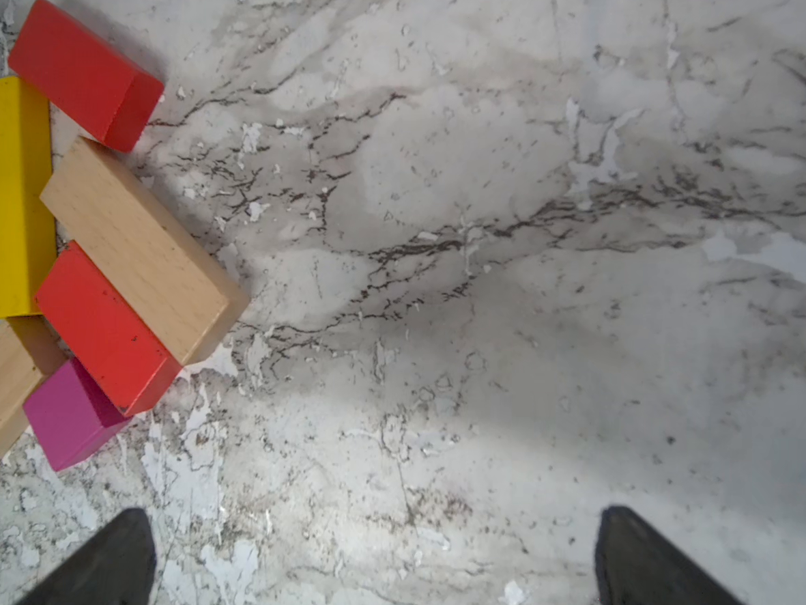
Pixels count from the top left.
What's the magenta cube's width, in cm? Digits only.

3.2

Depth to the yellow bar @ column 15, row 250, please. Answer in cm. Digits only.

18.5

